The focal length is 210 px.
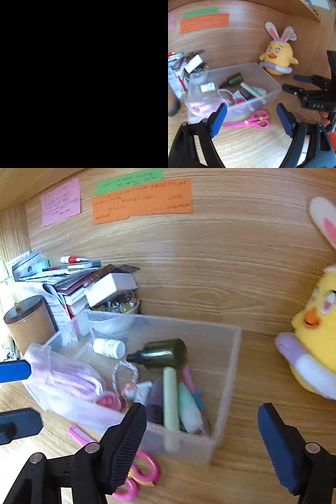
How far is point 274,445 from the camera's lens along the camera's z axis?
7.4 cm

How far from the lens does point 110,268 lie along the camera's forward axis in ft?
1.188

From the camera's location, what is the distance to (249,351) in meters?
0.320

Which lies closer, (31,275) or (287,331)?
(287,331)

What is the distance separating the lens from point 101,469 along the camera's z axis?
2.51 inches

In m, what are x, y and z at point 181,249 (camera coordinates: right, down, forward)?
(0.019, -0.149, 0.335)

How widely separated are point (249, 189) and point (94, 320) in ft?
1.075

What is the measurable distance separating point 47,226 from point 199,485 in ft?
1.967

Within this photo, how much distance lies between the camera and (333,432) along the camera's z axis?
173 millimetres

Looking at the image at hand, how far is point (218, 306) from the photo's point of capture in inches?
14.36

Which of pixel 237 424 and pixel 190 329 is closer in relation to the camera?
pixel 237 424

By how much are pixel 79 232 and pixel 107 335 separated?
0.248 meters

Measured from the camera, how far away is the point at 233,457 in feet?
0.603

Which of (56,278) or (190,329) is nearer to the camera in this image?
(190,329)

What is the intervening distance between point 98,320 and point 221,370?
21.8 centimetres

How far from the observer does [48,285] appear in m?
0.319

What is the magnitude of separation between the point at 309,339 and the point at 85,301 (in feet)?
1.275

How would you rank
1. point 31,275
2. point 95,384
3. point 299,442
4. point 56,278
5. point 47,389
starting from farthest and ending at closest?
point 31,275 → point 56,278 → point 95,384 → point 47,389 → point 299,442

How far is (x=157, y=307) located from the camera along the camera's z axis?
416mm

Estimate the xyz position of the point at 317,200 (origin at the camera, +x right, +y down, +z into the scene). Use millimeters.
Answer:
(192, -199, 183)

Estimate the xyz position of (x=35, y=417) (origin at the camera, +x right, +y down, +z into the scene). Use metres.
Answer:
(-0.082, 0.045, 0.098)

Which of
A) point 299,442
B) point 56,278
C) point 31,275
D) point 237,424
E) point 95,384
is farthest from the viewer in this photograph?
point 31,275

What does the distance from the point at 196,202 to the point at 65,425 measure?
38.0 cm
